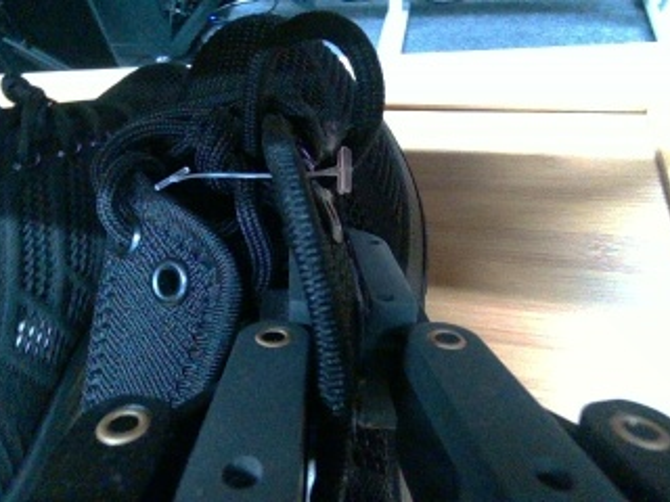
1. Judging from the image, how far is pixel x=413, y=97 from pixel x=560, y=329?
(A) 293 mm
(B) 163 mm
B
2. From where this photo was taken, how far away is pixel x=495, y=369?
(A) 44 mm
(B) 69 mm
B
3. How far back from pixel x=560, y=329 is pixel x=631, y=145 along the optical axis?
(A) 93 mm
(B) 51 mm
B
4. What's the camera's distance to pixel x=511, y=187?
(A) 113 mm
(B) 53 mm
(C) 25 mm
(D) 239 mm
D
5. Quick sanity check: pixel x=650, y=367 more than 300 mm out from the camera?
(A) No
(B) Yes
A
6. Checking: how far is pixel x=530, y=364 from my camera right now?
(A) 92 mm
(B) 64 mm
(C) 131 mm
(D) 186 mm
D
